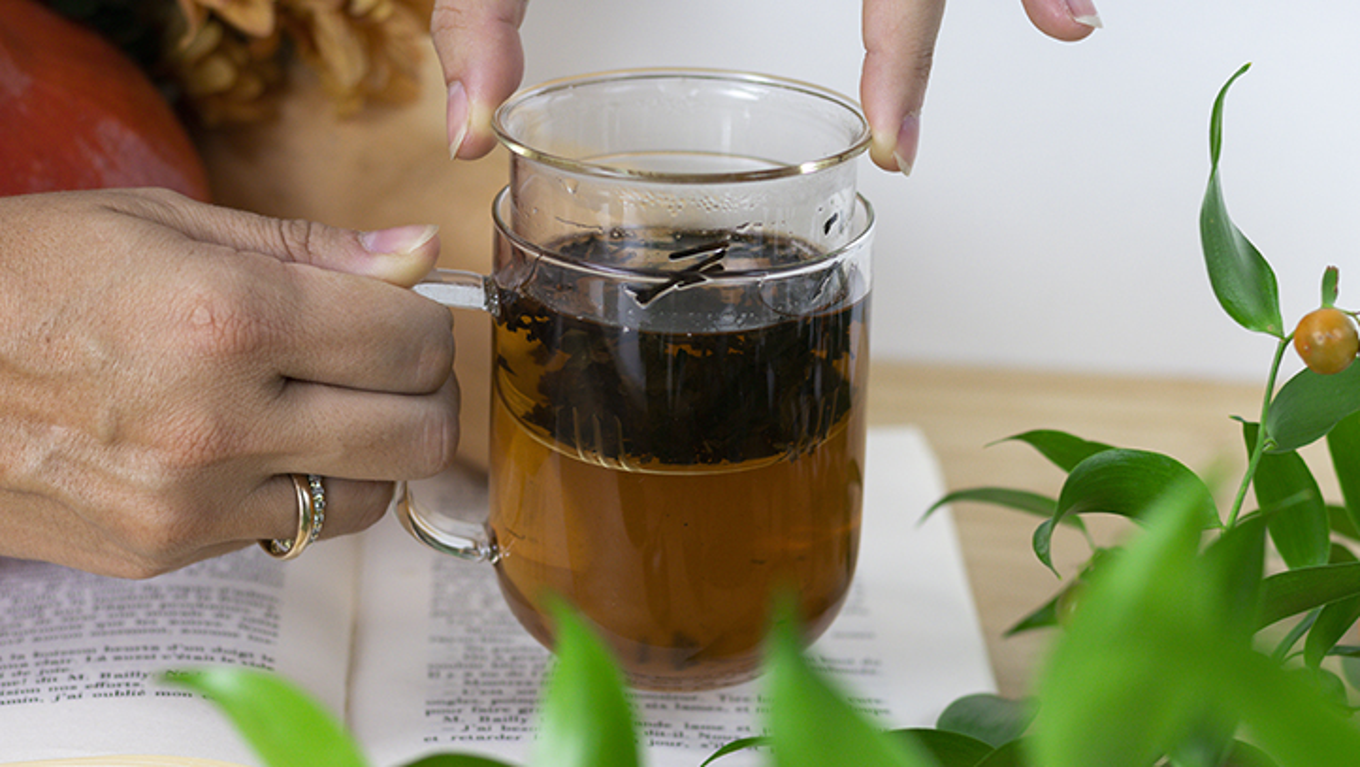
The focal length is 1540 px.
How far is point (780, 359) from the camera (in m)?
0.32
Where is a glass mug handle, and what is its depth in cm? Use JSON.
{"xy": [404, 500], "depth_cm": 38.0}
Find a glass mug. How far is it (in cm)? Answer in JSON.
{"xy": [673, 364], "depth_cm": 31.4}
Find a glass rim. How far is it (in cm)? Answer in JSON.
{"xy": [669, 276], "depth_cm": 31.5}
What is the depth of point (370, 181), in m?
0.54
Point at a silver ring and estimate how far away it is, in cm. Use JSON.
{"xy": [304, 519], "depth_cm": 35.9}
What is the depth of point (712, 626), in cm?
34.1
